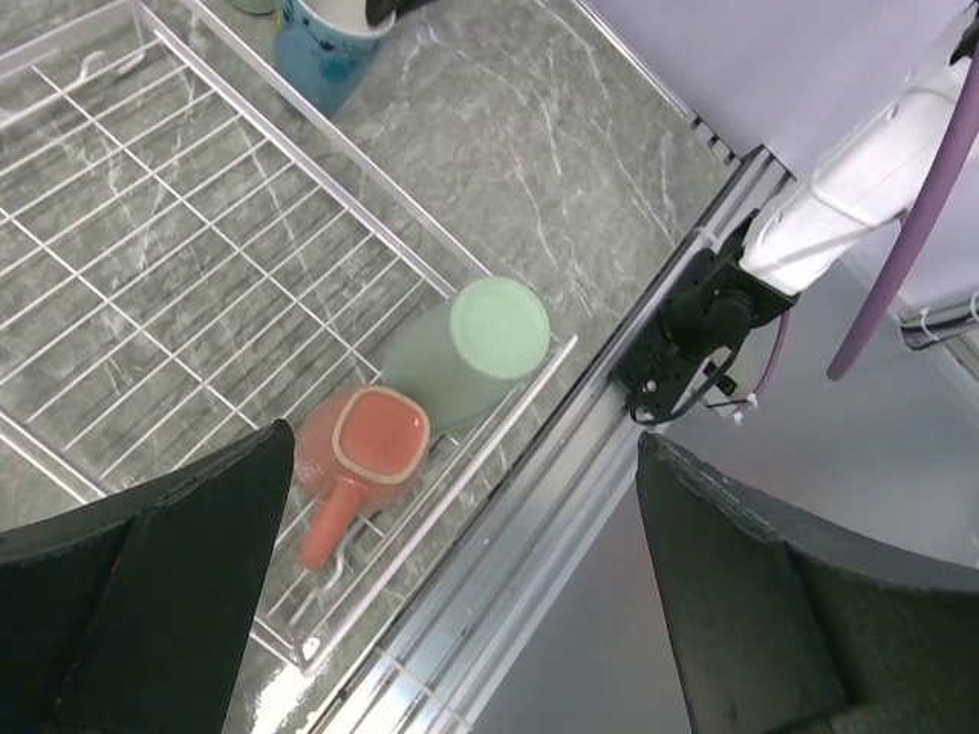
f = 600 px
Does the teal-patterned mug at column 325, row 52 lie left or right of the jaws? That's left.
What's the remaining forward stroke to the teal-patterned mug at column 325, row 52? Approx. 38.4 cm.
